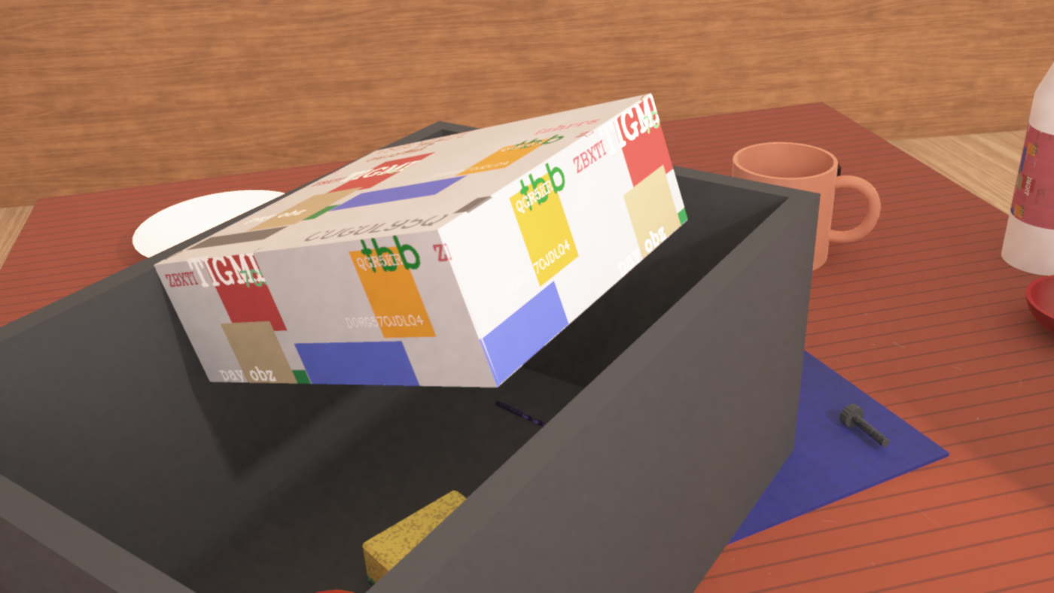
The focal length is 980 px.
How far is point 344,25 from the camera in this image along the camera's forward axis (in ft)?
9.300

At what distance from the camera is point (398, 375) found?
1.342 feet

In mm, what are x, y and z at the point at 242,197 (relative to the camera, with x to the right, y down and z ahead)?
(-275, -96, 953)

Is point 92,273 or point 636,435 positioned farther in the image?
point 92,273

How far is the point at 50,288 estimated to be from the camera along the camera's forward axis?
2.781 feet

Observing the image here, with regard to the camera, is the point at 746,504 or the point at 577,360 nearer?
the point at 746,504

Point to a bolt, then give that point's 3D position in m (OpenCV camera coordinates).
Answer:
(856, 418), at (0.205, 0.076, 0.614)

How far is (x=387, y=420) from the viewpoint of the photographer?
0.646 meters

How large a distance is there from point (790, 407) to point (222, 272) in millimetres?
327

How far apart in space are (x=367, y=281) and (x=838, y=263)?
53.8 cm

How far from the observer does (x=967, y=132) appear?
124.67 inches

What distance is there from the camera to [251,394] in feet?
1.824

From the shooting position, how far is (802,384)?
0.665m

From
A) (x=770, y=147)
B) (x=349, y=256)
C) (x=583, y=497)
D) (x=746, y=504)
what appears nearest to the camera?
(x=583, y=497)

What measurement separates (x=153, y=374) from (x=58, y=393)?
51 mm

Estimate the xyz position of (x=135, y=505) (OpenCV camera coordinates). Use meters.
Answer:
(-0.202, 0.108, 0.507)

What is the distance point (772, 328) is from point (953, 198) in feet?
1.671

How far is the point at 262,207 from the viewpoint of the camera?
1.775ft
